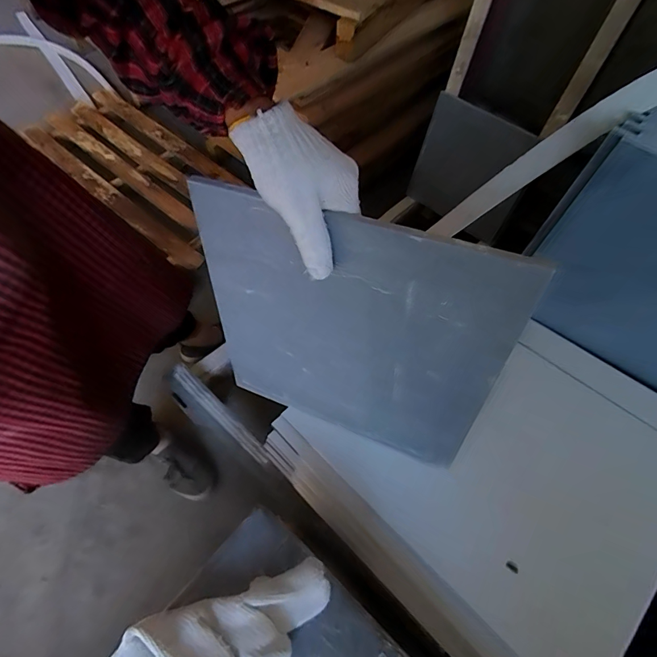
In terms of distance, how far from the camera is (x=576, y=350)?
0.553m

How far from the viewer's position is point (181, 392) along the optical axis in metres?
0.875

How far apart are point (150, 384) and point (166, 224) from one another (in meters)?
0.591

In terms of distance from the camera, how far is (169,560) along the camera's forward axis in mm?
866

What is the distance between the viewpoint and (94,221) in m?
0.525

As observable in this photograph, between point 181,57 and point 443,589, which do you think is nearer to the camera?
point 181,57

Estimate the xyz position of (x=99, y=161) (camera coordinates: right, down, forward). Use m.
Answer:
(-0.809, -0.590, 1.400)

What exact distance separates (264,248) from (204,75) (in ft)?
0.452

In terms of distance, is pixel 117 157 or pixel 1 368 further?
pixel 117 157

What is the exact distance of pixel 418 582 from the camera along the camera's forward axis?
0.430m

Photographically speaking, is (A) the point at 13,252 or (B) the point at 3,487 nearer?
(A) the point at 13,252

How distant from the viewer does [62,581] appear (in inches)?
32.71

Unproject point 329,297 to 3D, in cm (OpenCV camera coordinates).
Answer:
(0.1, -2.9, 37.3)

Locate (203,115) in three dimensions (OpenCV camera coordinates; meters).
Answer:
(-0.093, -0.158, 0.295)

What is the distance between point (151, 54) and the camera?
291 mm

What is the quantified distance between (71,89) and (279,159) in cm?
220.7

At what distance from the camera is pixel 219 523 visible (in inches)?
35.31

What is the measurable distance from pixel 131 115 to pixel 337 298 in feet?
5.275

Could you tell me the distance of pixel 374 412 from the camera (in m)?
0.459

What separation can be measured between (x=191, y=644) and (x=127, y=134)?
1666 mm

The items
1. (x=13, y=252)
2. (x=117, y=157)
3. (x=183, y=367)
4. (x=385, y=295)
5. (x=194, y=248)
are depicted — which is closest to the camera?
(x=385, y=295)

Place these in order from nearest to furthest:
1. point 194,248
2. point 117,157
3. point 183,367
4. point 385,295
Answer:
1. point 385,295
2. point 183,367
3. point 194,248
4. point 117,157

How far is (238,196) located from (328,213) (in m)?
0.085
